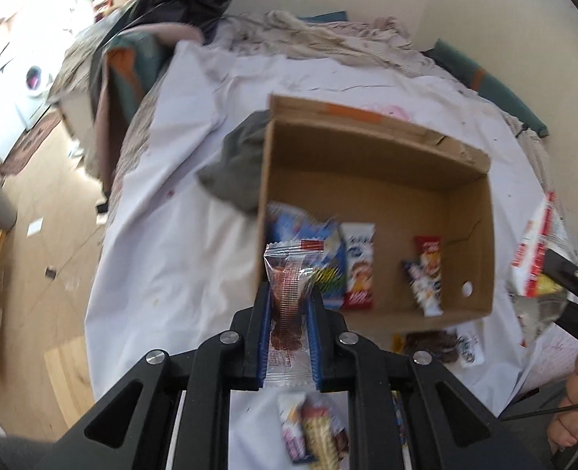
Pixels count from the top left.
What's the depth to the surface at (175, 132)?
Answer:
Looks like 35.0 centimeters.
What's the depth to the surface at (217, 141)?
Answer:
Looks like 38.9 centimeters.
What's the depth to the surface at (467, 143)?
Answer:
Looks like 52.5 centimeters.
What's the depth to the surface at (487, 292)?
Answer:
Looks like 22.0 centimeters.
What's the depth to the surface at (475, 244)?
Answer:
Looks like 25.2 centimeters.
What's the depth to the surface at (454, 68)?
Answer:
Looks like 89.0 centimeters.
